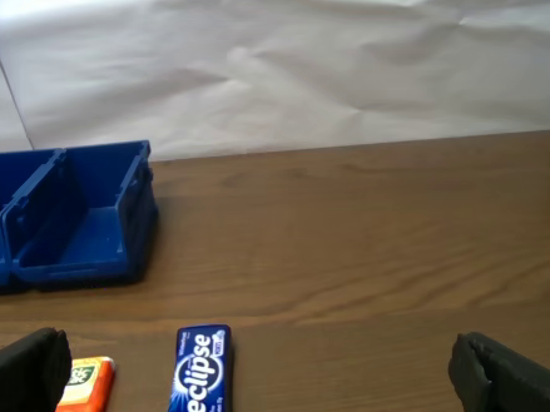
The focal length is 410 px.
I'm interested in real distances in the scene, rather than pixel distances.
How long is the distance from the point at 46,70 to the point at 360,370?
518 mm

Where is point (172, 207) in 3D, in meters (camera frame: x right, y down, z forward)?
(-0.125, 0.002, 0.495)

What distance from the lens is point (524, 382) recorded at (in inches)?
2.94

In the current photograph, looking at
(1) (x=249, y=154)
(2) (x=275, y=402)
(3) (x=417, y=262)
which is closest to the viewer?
(2) (x=275, y=402)

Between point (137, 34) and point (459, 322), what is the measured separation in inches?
19.06

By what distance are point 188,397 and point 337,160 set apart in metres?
0.42

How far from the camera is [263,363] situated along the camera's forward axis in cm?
29.4

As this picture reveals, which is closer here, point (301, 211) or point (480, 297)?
point (480, 297)

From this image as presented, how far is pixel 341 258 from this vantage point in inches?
15.62

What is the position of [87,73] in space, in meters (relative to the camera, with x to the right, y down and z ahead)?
(-0.248, -0.175, 0.532)

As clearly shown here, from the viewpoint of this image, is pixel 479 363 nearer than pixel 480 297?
Yes

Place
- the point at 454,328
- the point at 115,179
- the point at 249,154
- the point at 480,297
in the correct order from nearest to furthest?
the point at 454,328 → the point at 480,297 → the point at 115,179 → the point at 249,154

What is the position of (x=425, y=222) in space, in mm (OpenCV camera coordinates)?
(162, 18, 447)

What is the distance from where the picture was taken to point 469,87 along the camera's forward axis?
0.61 metres

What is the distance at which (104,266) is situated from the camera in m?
0.35

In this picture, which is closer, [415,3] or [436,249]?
[436,249]

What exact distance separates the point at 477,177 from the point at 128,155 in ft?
1.42

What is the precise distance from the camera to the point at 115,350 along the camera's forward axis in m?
0.31

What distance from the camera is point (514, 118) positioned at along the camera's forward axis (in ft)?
2.11

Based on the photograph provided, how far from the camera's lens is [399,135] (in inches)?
25.02

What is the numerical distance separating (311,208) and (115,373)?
27.2cm

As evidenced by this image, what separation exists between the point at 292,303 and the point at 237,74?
342 mm

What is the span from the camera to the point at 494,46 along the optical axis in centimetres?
58.0
